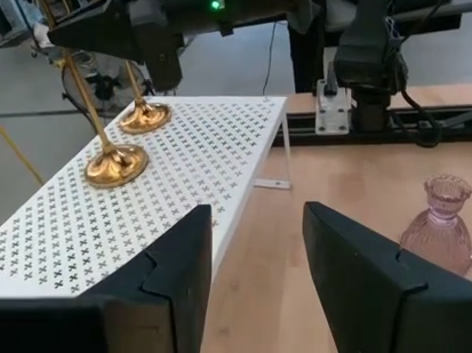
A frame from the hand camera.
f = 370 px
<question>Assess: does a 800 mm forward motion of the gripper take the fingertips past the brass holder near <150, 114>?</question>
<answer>yes</answer>
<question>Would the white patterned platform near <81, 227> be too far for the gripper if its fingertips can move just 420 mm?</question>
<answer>no</answer>
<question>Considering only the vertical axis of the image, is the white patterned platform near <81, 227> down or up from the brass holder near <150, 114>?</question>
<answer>down</answer>
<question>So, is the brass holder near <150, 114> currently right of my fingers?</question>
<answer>no</answer>
